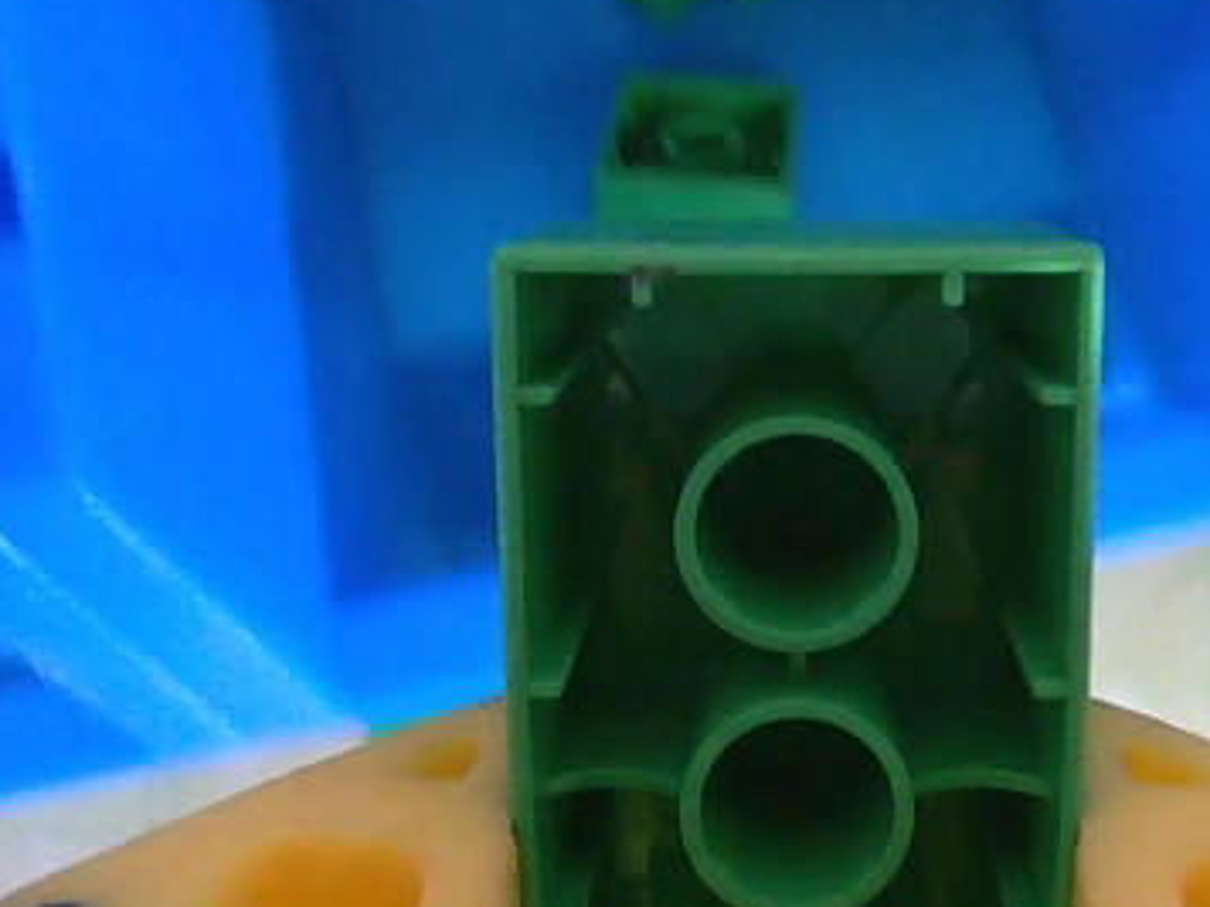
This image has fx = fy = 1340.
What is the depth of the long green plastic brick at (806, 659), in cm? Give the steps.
Physical size ≈ 3.0 cm
Edges: (511, 659), (1085, 659)
Apparent size = 1085 - 511 = 574 px
Depth = focal length × physical size / apparent size = 1340 × 3.0 / 574 = 7.0 cm
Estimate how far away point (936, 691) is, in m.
0.080
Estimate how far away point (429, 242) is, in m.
0.241
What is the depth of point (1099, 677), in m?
0.236
